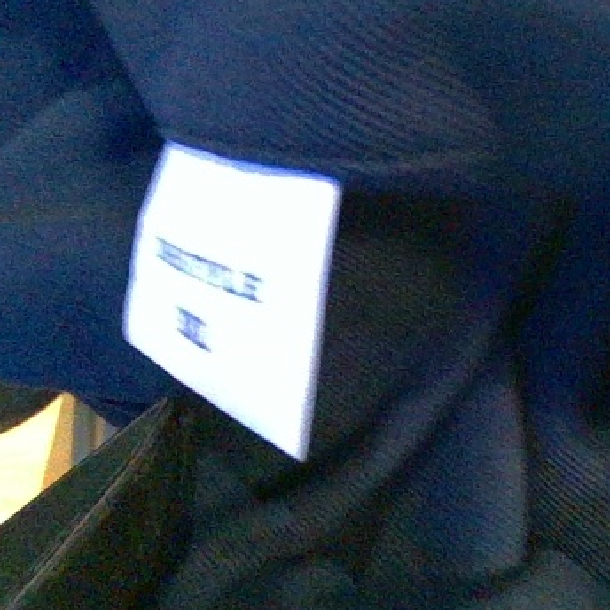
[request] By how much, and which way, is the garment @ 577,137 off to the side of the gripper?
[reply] 7 millimetres right.
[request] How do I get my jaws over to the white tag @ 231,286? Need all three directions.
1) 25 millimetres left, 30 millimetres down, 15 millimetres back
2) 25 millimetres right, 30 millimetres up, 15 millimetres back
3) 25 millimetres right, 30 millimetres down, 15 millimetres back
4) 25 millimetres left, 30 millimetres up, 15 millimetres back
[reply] 4
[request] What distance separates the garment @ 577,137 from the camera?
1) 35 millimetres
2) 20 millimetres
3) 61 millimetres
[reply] 3
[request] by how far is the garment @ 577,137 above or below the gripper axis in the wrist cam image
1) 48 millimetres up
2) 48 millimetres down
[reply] 1
